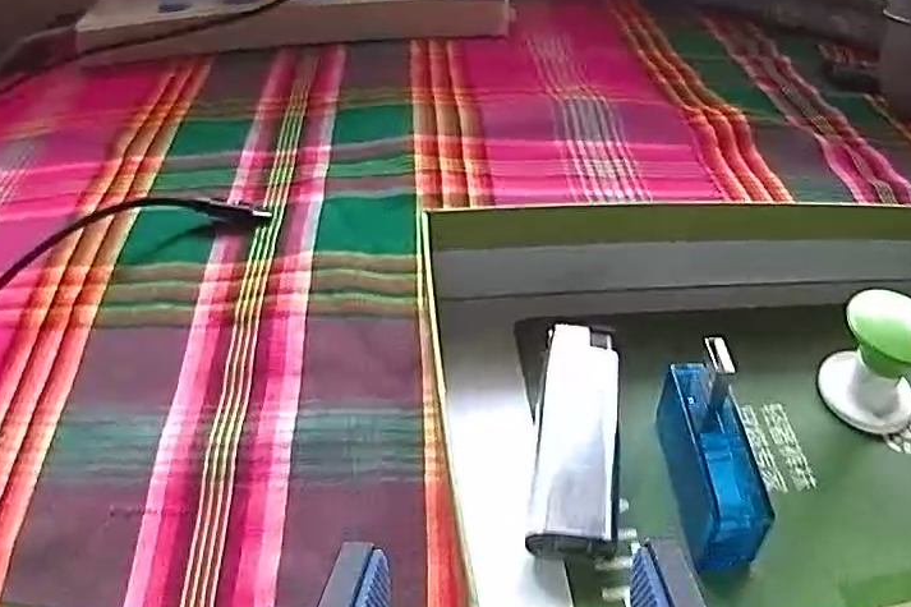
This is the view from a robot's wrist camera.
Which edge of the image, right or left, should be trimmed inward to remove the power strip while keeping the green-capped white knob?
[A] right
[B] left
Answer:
B
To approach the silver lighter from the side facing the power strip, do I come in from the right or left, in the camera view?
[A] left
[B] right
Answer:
A
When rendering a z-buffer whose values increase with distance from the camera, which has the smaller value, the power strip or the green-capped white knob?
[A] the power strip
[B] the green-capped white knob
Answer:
B
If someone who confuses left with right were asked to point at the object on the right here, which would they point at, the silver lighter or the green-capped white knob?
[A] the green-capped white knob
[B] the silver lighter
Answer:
B
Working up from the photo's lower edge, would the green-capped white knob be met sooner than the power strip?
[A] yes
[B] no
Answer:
A
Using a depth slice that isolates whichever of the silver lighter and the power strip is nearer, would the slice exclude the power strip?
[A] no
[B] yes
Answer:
B
